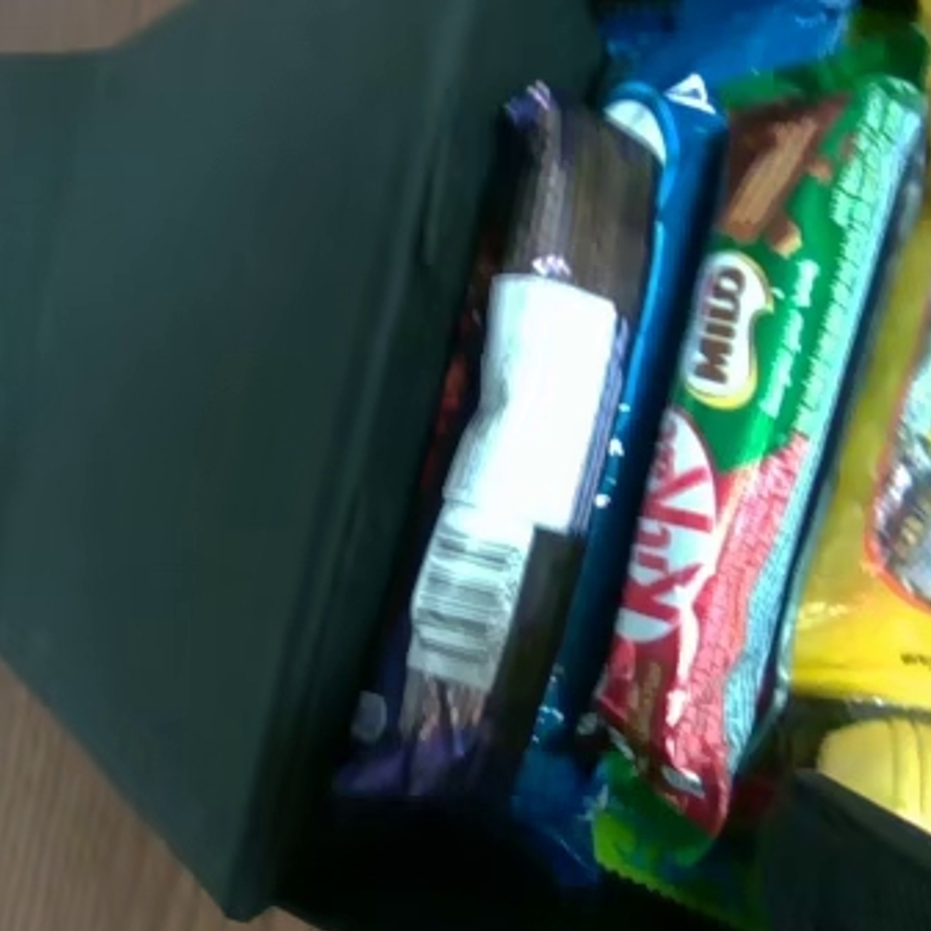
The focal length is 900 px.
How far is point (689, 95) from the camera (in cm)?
17.6
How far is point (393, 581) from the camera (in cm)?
16.5
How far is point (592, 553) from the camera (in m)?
0.17
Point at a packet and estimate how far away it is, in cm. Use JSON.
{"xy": [824, 142], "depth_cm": 14.7}
